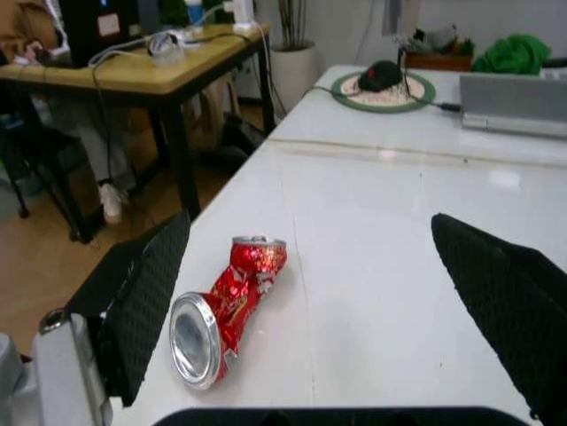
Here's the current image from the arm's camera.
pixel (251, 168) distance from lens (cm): 44
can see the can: true
